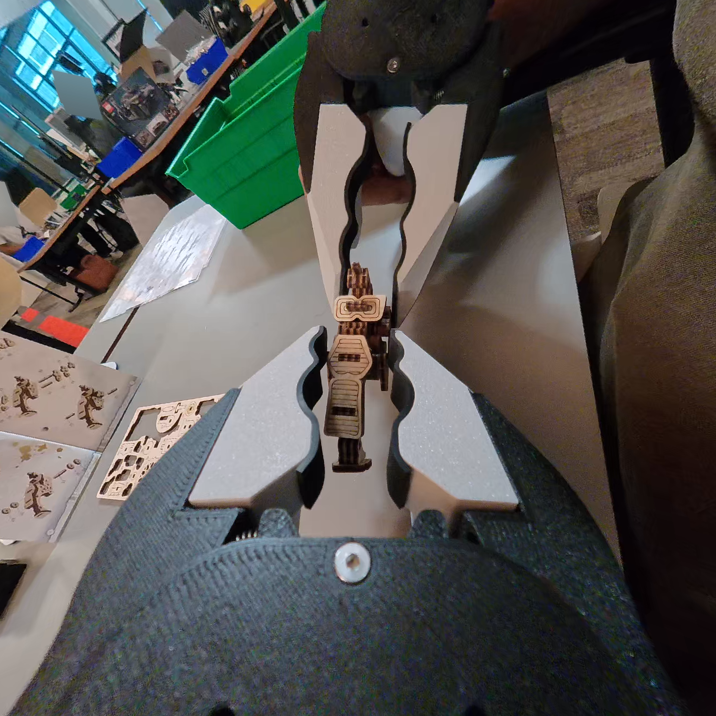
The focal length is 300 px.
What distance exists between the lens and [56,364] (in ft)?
1.036

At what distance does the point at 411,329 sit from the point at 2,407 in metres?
0.394

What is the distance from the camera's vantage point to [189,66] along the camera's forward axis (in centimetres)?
223.5

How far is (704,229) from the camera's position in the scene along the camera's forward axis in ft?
0.286

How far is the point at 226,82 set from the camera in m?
2.223

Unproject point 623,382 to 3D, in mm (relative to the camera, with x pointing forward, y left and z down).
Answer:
(111, -98, 9)

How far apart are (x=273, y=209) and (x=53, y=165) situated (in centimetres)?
583.9

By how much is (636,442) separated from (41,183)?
20.302 feet

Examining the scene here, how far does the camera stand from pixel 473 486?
0.067 m

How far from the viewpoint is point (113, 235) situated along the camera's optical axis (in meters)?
3.837

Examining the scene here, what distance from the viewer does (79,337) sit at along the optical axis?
2.588m

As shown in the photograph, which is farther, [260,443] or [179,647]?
[260,443]

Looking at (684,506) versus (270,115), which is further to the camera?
(270,115)

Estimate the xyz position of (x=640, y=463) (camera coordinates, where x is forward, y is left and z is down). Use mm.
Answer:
(107, -101, 37)

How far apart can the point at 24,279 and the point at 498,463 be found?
585.5 centimetres

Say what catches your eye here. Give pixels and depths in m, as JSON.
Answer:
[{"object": "grey table", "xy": [232, 329], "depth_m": 0.318}, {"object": "green bin", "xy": [248, 155], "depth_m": 0.340}, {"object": "foil sheet", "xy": [174, 259], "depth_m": 0.519}]

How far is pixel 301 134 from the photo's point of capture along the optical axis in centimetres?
14.8

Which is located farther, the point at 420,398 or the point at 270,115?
the point at 270,115
